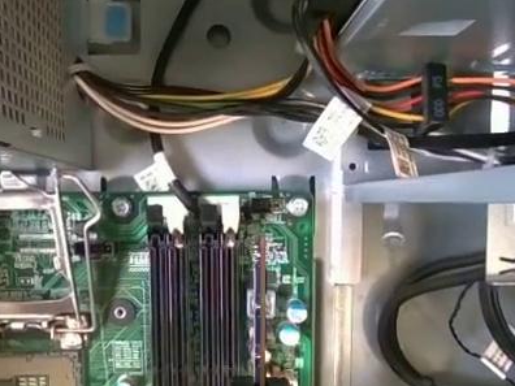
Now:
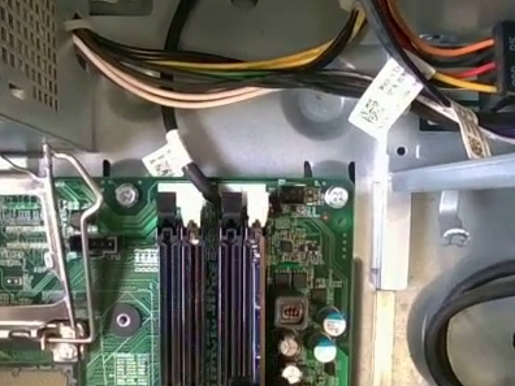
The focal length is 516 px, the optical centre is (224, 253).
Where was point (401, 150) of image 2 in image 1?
[352, 165]
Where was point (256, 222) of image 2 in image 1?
[230, 229]
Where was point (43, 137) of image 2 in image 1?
[53, 162]
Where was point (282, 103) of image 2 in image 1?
[252, 127]
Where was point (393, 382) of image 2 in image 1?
[352, 363]
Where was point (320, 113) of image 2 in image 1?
[285, 135]
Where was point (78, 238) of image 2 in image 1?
[81, 244]
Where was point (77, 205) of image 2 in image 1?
[79, 216]
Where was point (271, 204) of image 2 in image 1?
[242, 213]
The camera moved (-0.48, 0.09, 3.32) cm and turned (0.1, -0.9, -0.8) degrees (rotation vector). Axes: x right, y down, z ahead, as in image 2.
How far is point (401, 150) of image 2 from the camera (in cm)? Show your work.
In image 1: (352, 165)
Lens distortion: small
Without the rotation = (352, 165) rotated by (-0.1, 0.9, 0.8) degrees = (362, 167)
Parallax in x = 362 - 401 = -39 px
Pixels from centre = 362 - 224 = 138 px
Depth = (focal length * move right - pixels from centre * move ahead) / parallax = (516 * (-0.48) - 138 * 3.32) / (-39) = (-247.68 - 458.16) / (-39) = -705.84 / (-39) = 18.1 cm
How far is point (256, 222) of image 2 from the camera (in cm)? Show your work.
In image 1: (230, 229)
Lens distortion: small
Without the rotation = (230, 229) rotated by (-0.1, 0.9, 0.8) degrees = (238, 230)
Parallax in x = 238 - 256 = -18 px
Pixels from centre = 238 - 224 = 14 px
Depth = (focal length * move right - pixels from centre * move ahead) / parallax = (516 * (-0.48) - 14 * 3.32) / (-18) = (-247.68 - 46.48) / (-18) = -294.16 / (-18) = 16.3 cm
